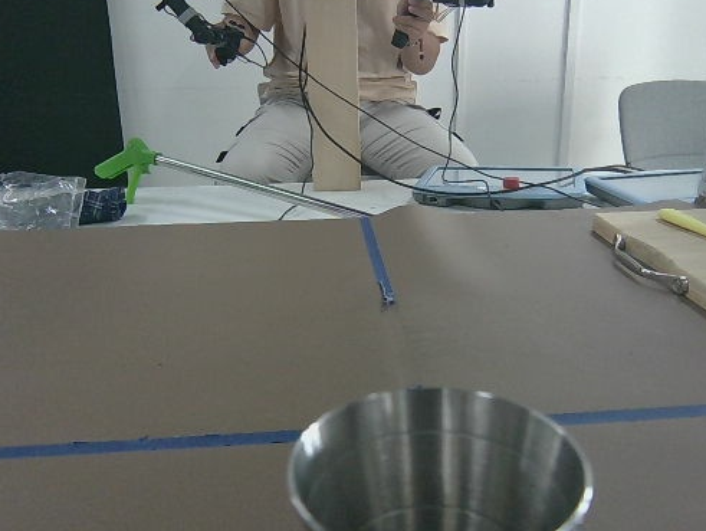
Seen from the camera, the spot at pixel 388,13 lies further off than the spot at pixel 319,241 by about 107 centimetres.
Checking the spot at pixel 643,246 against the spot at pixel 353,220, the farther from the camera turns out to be the spot at pixel 353,220.
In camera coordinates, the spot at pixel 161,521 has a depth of 27 centimetres.
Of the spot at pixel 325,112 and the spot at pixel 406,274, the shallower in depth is the spot at pixel 406,274.
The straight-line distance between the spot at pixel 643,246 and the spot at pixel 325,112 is 81 centimetres.
